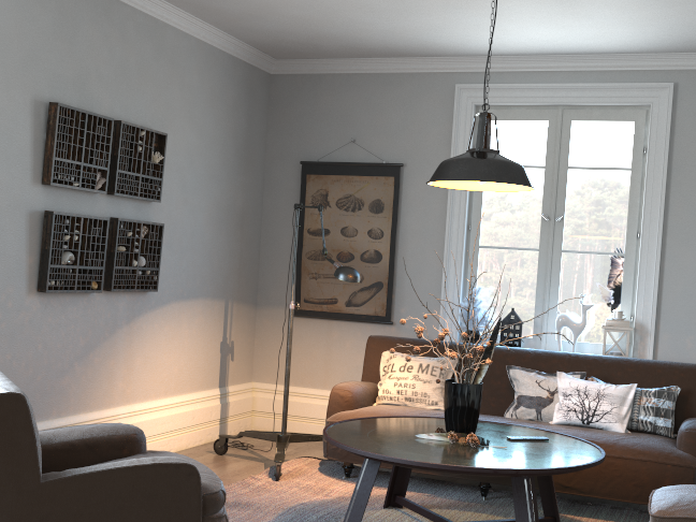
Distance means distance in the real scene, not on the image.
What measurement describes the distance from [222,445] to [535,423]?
202 cm

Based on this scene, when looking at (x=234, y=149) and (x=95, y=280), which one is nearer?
(x=95, y=280)

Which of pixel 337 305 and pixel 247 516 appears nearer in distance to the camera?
pixel 247 516

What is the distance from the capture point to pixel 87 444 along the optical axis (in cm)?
373

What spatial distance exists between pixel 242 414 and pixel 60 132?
2.79m

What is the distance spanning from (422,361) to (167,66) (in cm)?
238

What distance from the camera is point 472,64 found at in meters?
6.57

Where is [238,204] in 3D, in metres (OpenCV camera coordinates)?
(-0.77, -0.40, 6.80)

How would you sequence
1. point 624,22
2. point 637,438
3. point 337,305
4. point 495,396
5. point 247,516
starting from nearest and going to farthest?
point 247,516 < point 637,438 < point 624,22 < point 495,396 < point 337,305

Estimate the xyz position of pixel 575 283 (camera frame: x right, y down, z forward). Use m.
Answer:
(1.52, 0.15, 6.33)

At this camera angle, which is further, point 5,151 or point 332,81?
point 332,81

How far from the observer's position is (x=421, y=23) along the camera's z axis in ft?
18.9

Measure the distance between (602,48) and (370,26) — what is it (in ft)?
4.86

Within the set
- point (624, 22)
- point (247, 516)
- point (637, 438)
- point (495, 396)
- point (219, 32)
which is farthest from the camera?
point (219, 32)

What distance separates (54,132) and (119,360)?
4.66ft

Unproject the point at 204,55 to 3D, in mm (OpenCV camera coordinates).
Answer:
(-927, -1329, 6274)

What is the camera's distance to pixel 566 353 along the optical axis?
18.8 feet

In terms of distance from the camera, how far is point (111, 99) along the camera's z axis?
5.37 metres

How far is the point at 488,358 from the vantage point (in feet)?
14.3

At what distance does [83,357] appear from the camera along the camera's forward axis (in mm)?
5242

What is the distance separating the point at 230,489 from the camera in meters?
5.01

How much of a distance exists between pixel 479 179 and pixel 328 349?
9.92 ft

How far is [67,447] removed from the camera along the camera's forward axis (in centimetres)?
370
